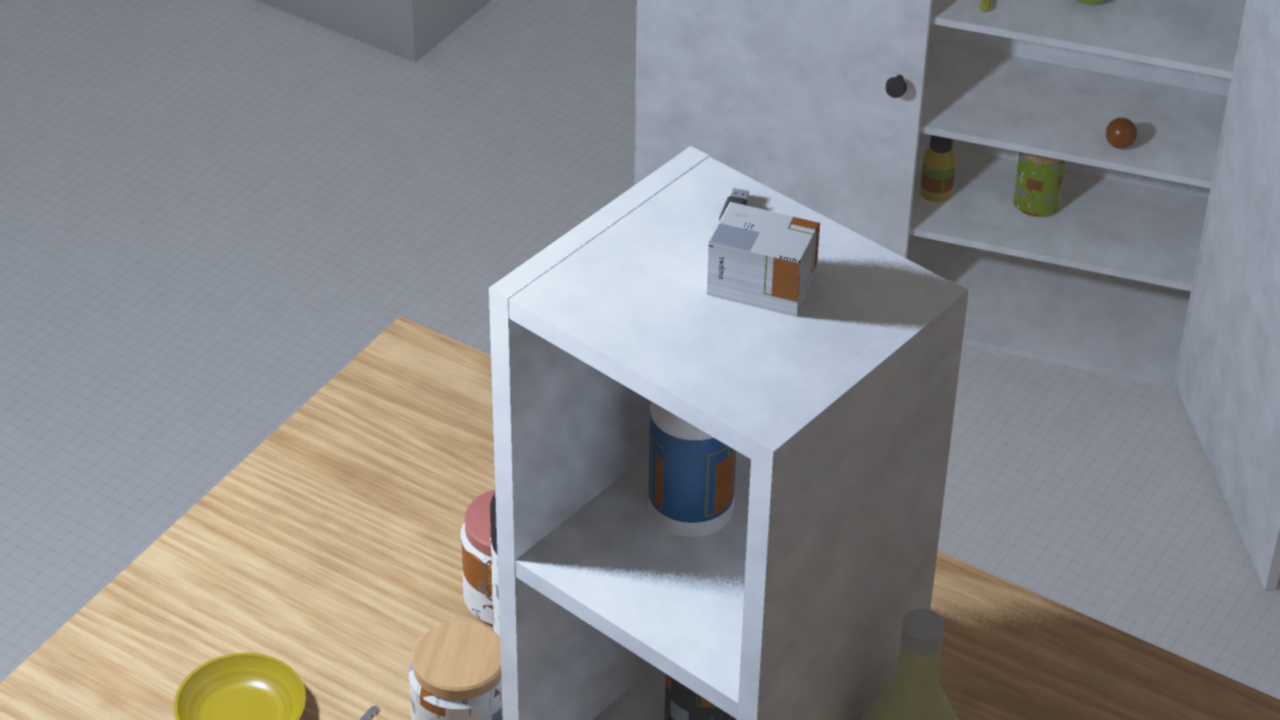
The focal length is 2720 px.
Query: What's the distance from my viewpoint to the box located at column 763, row 258? I need it in meters. No need to be exact.
Result: 1.8 m.
Query: What's the camera's distance to point column 1013, row 590? I need it in meters. No need to be exact.
Result: 2.4 m.
Query: Compute the depth of point column 206, row 706 in camera coordinates. I need it in meters. No need to be exact.
Result: 2.3 m.
Query: Let me check the distance from the jar located at column 456, row 673 to the box located at column 763, row 258. I need it in meters. No need to be exact.
Result: 0.5 m.
Query: Straight-line distance, point column 917, row 422 to point column 523, row 666? I need it in meters. No need to be exact.
Result: 0.4 m.
Query: Quick one: depth of the jar located at column 456, row 673? I need it in meters. No need to be exact.
Result: 2.2 m.
